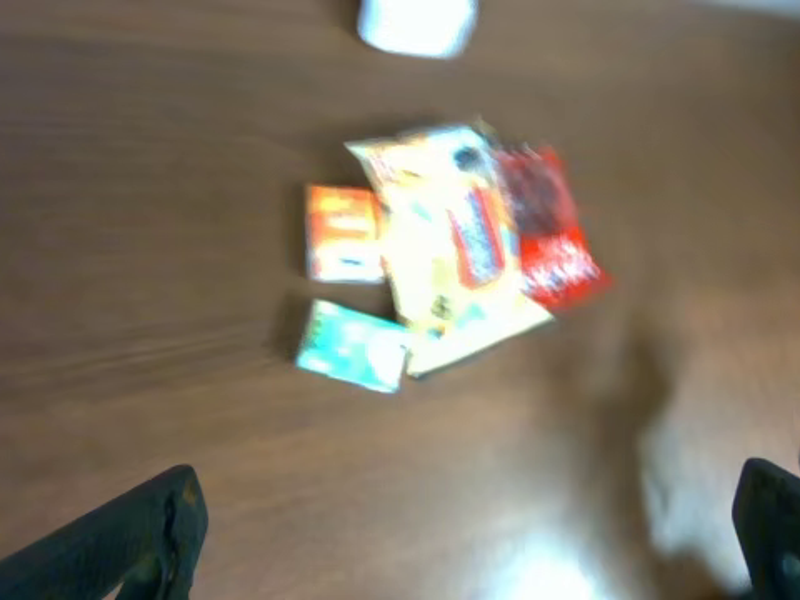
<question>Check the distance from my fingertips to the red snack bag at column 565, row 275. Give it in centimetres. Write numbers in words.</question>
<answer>forty-three centimetres</answer>
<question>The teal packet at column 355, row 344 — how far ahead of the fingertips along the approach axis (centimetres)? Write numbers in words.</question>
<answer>twenty-nine centimetres</answer>
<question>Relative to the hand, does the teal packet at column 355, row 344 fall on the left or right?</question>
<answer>left</answer>
